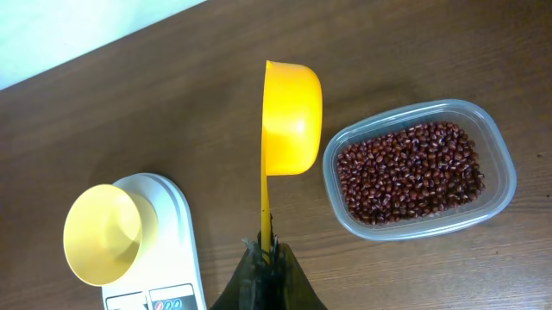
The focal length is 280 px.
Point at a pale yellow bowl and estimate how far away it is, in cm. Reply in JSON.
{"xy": [109, 231], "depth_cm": 38.5}
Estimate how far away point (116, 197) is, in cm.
37.6
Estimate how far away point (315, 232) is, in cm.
34.9
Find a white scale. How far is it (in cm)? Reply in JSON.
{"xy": [159, 284], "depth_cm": 37.1}
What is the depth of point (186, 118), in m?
0.429
